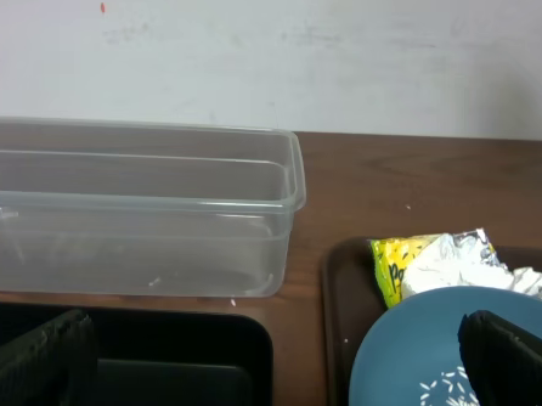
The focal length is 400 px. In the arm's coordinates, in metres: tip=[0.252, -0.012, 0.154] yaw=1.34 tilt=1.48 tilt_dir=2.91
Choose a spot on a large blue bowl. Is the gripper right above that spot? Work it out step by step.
Large blue bowl: pixel (408, 356)
Spot straight below the gripper: below the picture
Error right in the picture ≈ 0.096 m
Error up in the picture ≈ 0.102 m
Picture right, in the arm's axes = (cos(yaw), sin(yaw)) = (cos(1.34), sin(1.34)) = (0.229, 0.973)
Picture up, in the arm's axes = (-sin(yaw), cos(yaw)) = (-0.973, 0.229)
Move = error right × picture right + error up × picture up = 0.096 × (0.229, 0.973) + 0.102 × (-0.973, 0.229) = (-0.077, 0.117) m
Goal = tip + move = (0.252, -0.012) + (-0.077, 0.117) = (0.175, 0.105) m
Distance to move = √((-0.077)² + 0.117²) = 0.140 m
Lined up (within 0.02 m)? 0.140 ≥ 0.02, so no
